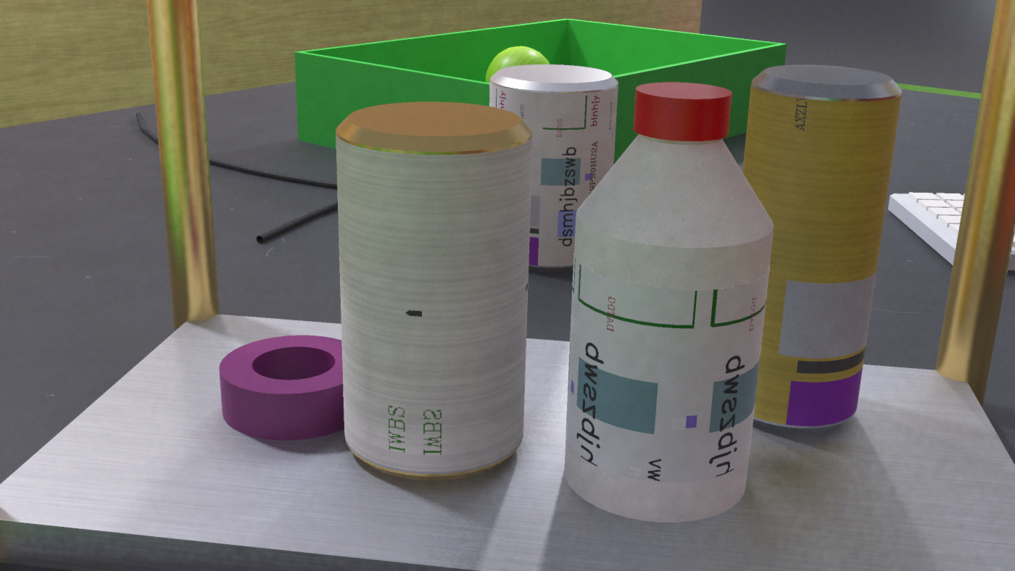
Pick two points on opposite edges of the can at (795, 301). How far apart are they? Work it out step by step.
Real size ≈ 13.8 cm
Endpoints: (777, 429), (829, 66)
Apparent size = √((829 − 777)² + (429 − 66)²) = 367 px
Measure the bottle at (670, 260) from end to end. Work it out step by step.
Real size ≈ 14.3 cm
Endpoints: (644, 520), (688, 83)
Apparent size = √((688 − 644)² + (520 − 83)²) = 439 px
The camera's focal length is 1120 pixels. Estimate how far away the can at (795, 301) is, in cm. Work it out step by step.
Depth = focal length × real size / apparent size = 1120 × 13.8 / 367 = 42.1 cm
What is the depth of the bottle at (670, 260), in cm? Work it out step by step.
Depth = focal length × real size / apparent size = 1120 × 14.3 / 439 = 36.5 cm
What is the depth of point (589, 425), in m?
0.371
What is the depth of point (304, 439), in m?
0.418
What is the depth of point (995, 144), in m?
0.447
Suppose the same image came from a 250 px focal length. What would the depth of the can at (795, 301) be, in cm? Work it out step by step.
Depth = focal length × real size / apparent size = 250 × 13.8 / 367 = 9.4 cm
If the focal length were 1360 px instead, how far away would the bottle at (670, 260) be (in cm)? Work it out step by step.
Depth = focal length × real size / apparent size = 1360 × 14.3 / 439 = 44.3 cm
